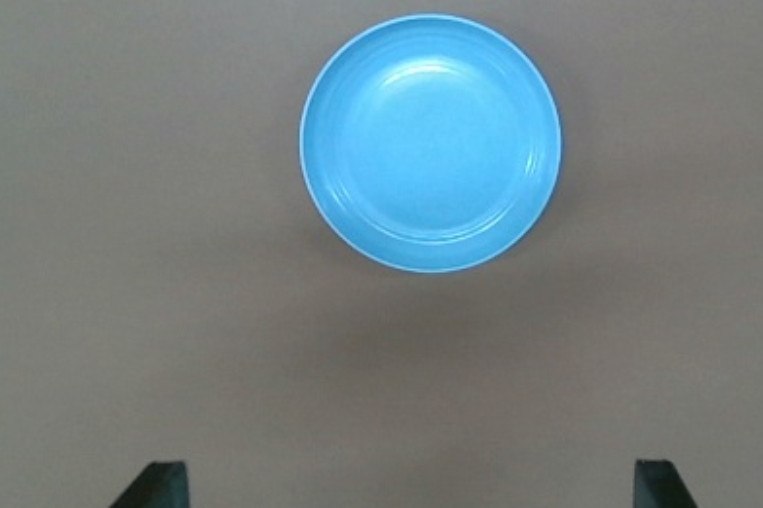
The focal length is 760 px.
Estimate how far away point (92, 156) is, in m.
0.589
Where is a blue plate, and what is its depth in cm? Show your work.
Pixel: (431, 145)
Edges: (339, 52), (522, 235)
Apparent size = √((522 - 339)² + (235 - 52)²) = 259 px
True size ≈ 19.7 cm
Distance = focal length · true size / apparent size = 760 · 19.7 / 259 = 57.8 cm
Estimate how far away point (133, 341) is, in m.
0.620
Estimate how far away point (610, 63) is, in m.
0.589
